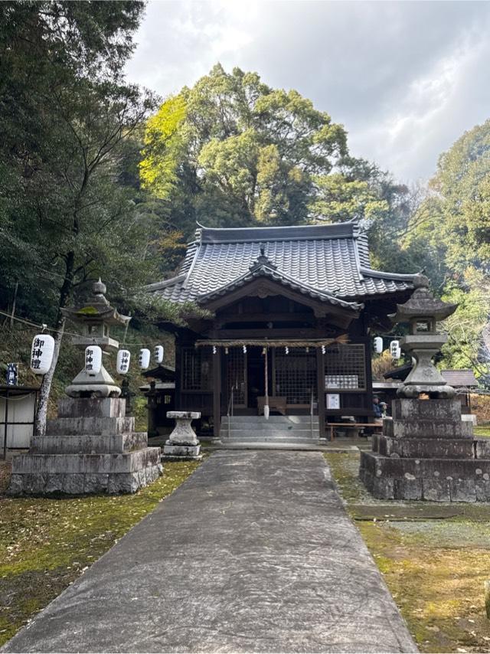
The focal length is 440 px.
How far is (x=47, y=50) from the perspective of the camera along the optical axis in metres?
10.3

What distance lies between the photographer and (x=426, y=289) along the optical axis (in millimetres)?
7305

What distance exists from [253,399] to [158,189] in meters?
18.0

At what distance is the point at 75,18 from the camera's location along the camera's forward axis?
1006 centimetres

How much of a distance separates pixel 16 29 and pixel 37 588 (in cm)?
1088

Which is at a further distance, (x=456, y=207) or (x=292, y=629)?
(x=456, y=207)

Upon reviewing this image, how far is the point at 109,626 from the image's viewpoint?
242 cm

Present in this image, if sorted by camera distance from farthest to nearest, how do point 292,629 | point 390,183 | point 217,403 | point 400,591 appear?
point 390,183
point 217,403
point 400,591
point 292,629

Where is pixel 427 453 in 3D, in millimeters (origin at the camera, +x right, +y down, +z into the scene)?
(2567, 1781, 6199)

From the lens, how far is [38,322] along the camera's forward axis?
15.7 meters

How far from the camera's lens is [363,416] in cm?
1448

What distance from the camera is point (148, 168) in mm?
26359

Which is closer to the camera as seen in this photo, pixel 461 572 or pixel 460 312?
pixel 461 572

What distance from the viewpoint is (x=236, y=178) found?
32.6m

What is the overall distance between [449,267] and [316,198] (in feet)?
36.2

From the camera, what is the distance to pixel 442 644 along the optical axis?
7.58 feet

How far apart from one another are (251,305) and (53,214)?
6.70 m

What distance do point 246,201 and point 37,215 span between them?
80.9 feet

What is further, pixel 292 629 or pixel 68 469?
pixel 68 469

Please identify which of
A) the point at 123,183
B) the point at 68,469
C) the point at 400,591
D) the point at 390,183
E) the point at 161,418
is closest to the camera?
the point at 400,591

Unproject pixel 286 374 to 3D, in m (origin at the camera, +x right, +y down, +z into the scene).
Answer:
(1.43, 1.64, 15.16)

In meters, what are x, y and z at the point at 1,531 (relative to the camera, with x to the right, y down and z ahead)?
(-2.62, 2.21, 4.76)

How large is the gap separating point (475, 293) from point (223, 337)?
19.0 meters
